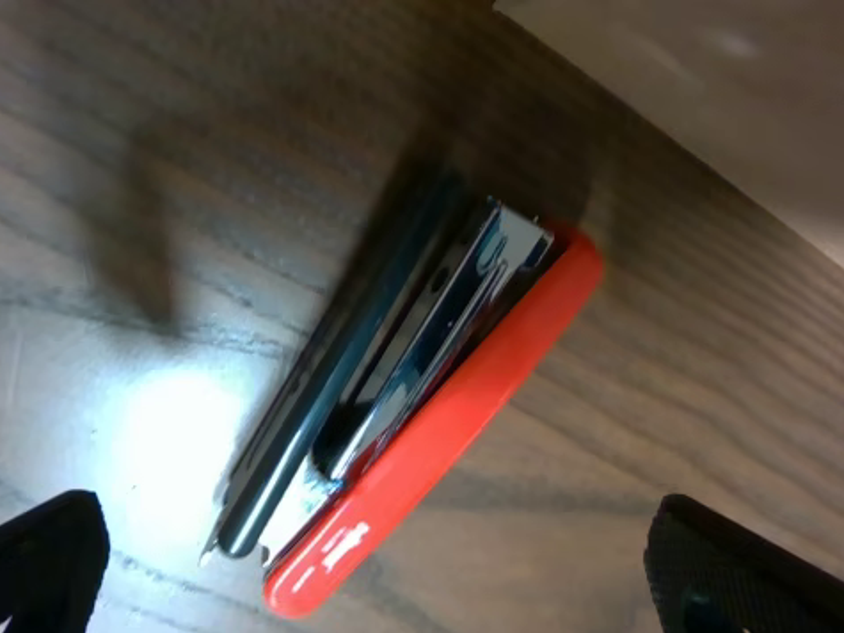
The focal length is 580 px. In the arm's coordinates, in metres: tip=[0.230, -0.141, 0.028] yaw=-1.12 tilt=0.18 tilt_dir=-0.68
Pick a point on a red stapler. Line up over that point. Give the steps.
Red stapler: at (422, 356)
Spot straight below the gripper: (349, 444)
Error right in the image: about 0.014 m
Error up in the image: about 0.019 m
Image right, in the arm's axes = (cos(yaw), sin(yaw)) = (cos(-1.12), sin(-1.12)) = (0.436, -0.900)
Image up, in the arm's axes = (-sin(yaw), cos(yaw)) = (0.900, 0.436)
Move = error right * image right + error up * image up = 0.014 * (0.436, -0.900) + 0.019 * (0.900, 0.436) = (0.023, -0.004) m
Goal = tip + move = (0.230, -0.141) + (0.023, -0.004) = (0.253, -0.145) m
Distance to move = sqrt(0.023^2 + (-0.004)^2) = 0.023 m
Lined up already (within 0.02 m)? 0.023 >= 0.02, so no
